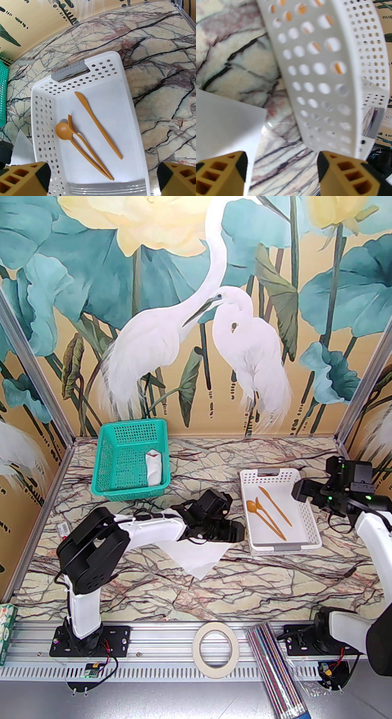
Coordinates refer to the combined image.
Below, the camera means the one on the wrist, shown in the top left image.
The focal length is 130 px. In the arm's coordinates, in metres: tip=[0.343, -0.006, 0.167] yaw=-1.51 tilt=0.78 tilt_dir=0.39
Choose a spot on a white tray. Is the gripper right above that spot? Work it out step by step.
White tray: at (129, 97)
Spot straight below the gripper: (132, 142)
Offset right in the image ≈ 0.004 m
Offset up in the image ≈ 0.074 m
Image right, in the arm's axes = (cos(yaw), sin(yaw)) = (cos(-1.51), sin(-1.51)) = (0.061, -0.998)
Image up, in the arm's axes = (-sin(yaw), cos(yaw)) = (0.998, 0.061)
Move = offset right · image right + offset up · image up = 0.004 · (0.061, -0.998) + 0.074 · (0.998, 0.061) = (0.074, 0.001) m
Target = tip + move = (0.343, -0.006) + (0.074, 0.001) = (0.417, -0.005) m
Length of the move = √(0.074² + 0.001²) = 0.074 m
Lined up (within 0.02 m)? 0.074 ≥ 0.02, so no
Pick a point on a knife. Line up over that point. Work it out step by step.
Knife: at (97, 125)
Spot straight below the gripper: (132, 142)
Offset right in the image ≈ -0.073 m
Offset up in the image ≈ 0.036 m
Image right, in the arm's axes = (cos(yaw), sin(yaw)) = (cos(-1.51), sin(-1.51)) = (0.061, -0.998)
Image up, in the arm's axes = (-sin(yaw), cos(yaw)) = (0.998, 0.061)
Move = offset right · image right + offset up · image up = -0.073 · (0.061, -0.998) + 0.036 · (0.998, 0.061) = (0.031, 0.075) m
Target = tip + move = (0.343, -0.006) + (0.031, 0.075) = (0.374, 0.069) m
Length of the move = √(0.031² + 0.075²) = 0.081 m
Already lined up (within 0.02 m)? 0.081 ≥ 0.02, so no
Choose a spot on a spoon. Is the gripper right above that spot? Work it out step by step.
Spoon: at (63, 131)
Spot straight below the gripper: (132, 142)
Offset right in the image ≈ -0.158 m
Offset up in the image ≈ 0.021 m
Image right, in the arm's axes = (cos(yaw), sin(yaw)) = (cos(-1.51), sin(-1.51)) = (0.061, -0.998)
Image up, in the arm's axes = (-sin(yaw), cos(yaw)) = (0.998, 0.061)
Move = offset right · image right + offset up · image up = -0.158 · (0.061, -0.998) + 0.021 · (0.998, 0.061) = (0.011, 0.159) m
Target = tip + move = (0.343, -0.006) + (0.011, 0.159) = (0.354, 0.153) m
Length of the move = √(0.011² + 0.159²) = 0.159 m
Lined up (within 0.02 m)? 0.159 ≥ 0.02, so no
